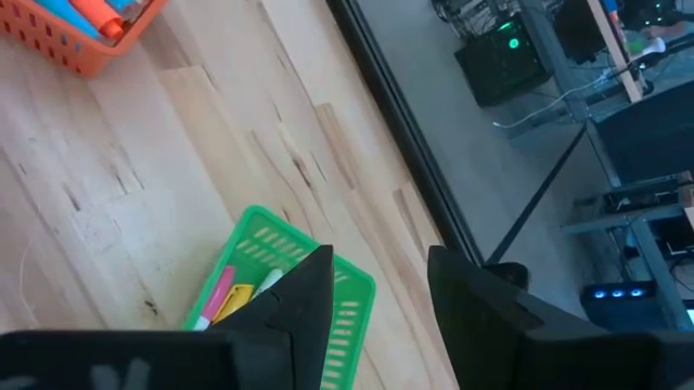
lateral correction for the orange bin @ (29, 23): left
Wrist camera up/down from the gripper's centerline toward the orange bin @ (29, 23): up
fingertips to the orange bin @ (29, 23) along approach axis: 10.4 cm
